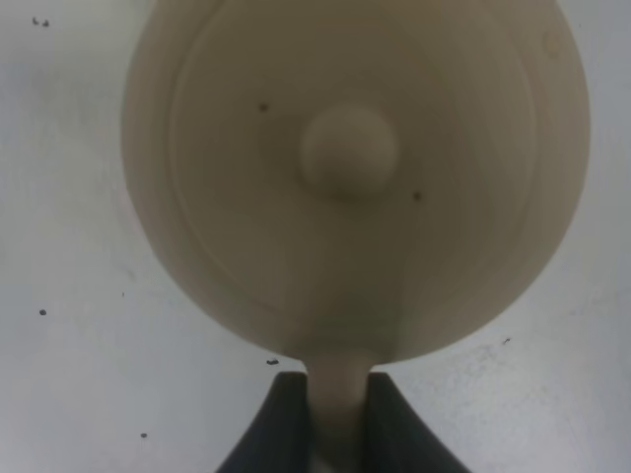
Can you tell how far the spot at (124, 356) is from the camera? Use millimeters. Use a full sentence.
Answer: From the lens, the spot at (124, 356) is about 250mm away.
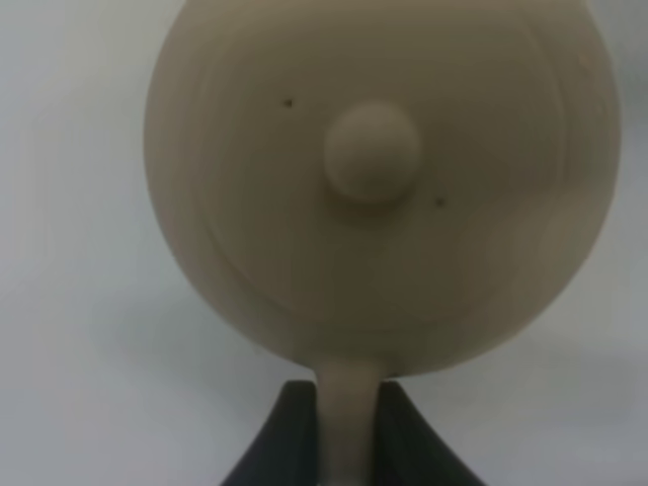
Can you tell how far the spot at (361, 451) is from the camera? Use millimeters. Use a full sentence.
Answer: From the lens, the spot at (361, 451) is about 106mm away.
